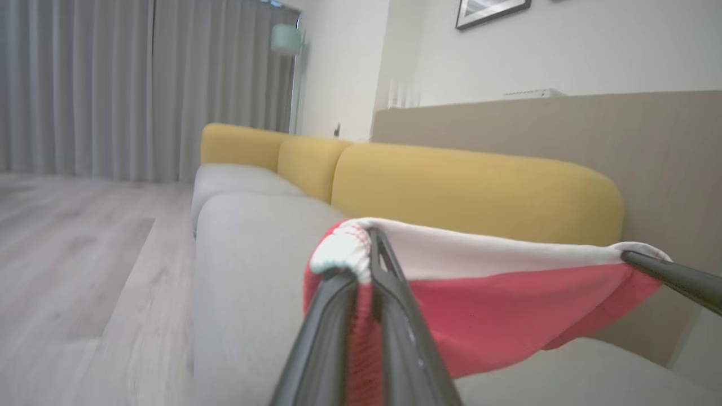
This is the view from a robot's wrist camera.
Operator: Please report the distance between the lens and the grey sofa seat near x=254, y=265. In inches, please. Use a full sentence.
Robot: Relative to the camera, the grey sofa seat near x=254, y=265 sits at a depth of 23.1 in.
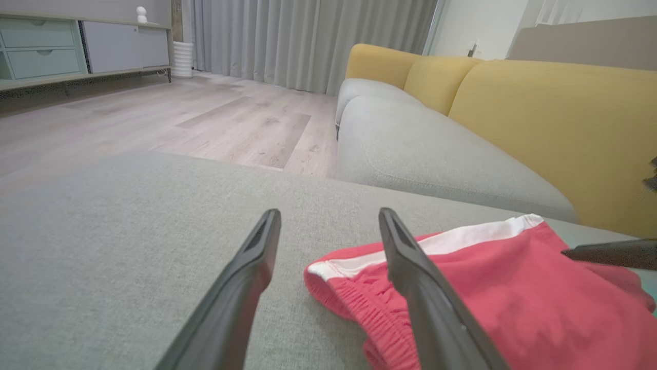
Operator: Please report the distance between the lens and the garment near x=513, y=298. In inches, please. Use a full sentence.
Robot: Relative to the camera, the garment near x=513, y=298 sits at a depth of 7.5 in.
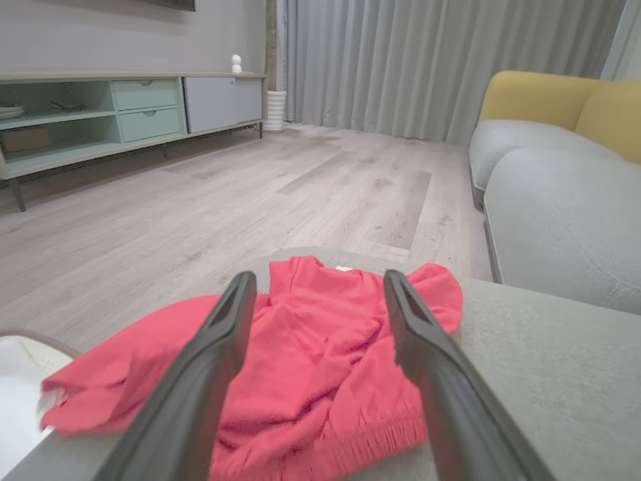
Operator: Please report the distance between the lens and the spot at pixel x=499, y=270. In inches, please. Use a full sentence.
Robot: Relative to the camera, the spot at pixel x=499, y=270 sits at a depth of 35.8 in.
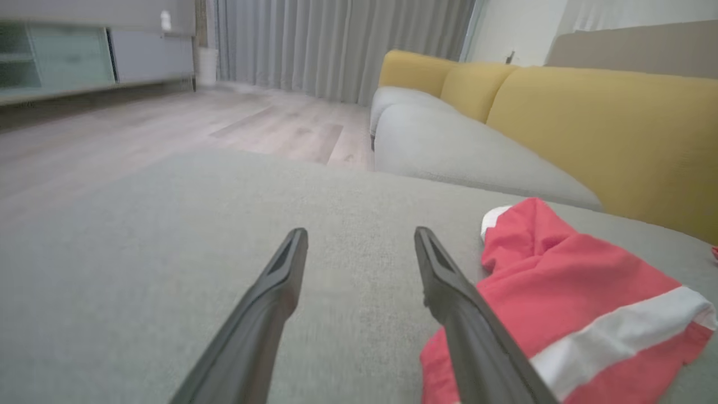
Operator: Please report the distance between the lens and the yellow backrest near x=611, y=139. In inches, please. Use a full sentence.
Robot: Relative to the camera, the yellow backrest near x=611, y=139 sits at a depth of 30.2 in.
